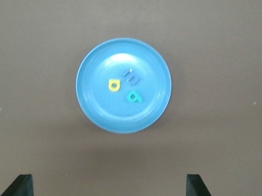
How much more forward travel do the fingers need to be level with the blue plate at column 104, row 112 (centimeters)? Roughly 38.8 centimeters ahead of the tips.
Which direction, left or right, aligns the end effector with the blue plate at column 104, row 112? Left.
